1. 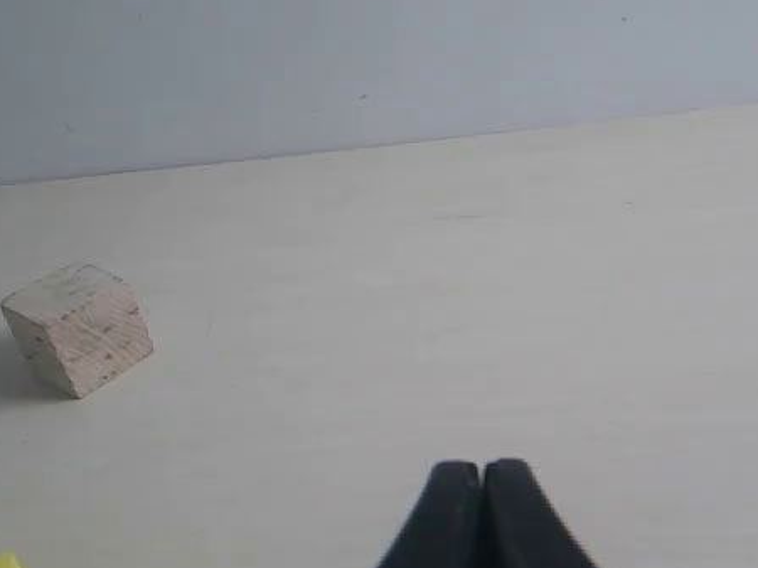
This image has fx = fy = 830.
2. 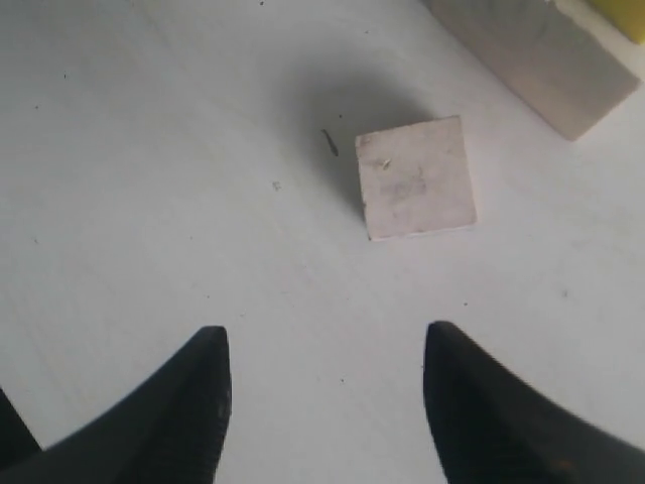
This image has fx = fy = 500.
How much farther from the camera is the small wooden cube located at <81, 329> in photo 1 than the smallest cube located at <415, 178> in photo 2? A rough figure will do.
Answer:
26 centimetres
